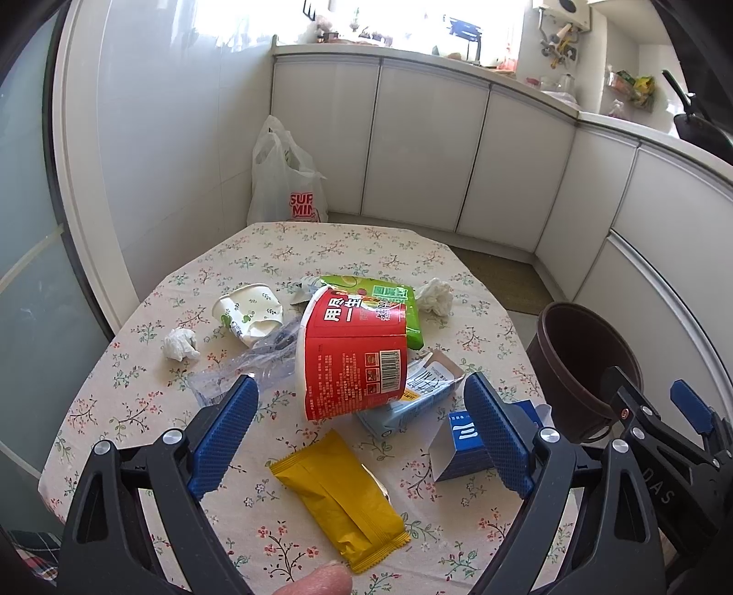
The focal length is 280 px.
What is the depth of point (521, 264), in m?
1.154
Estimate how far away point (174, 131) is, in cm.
44.9
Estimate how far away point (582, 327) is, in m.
0.445
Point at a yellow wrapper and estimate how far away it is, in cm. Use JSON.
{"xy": [344, 499], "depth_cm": 19.1}
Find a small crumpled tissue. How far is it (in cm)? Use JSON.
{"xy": [181, 343], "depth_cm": 28.5}
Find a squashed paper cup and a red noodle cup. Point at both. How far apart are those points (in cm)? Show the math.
Squashed paper cup: pixel (249, 314), depth: about 33.7 cm
Red noodle cup: pixel (352, 352), depth: about 21.6 cm
Offset across the image: about 13.7 cm
Depth offset = 33.7 - 21.6 = 12.1 cm
Distance = sqrt(offset across the image^2 + depth offset^2) = sqrt(13.7^2 + 12.1^2) = 18.3 cm
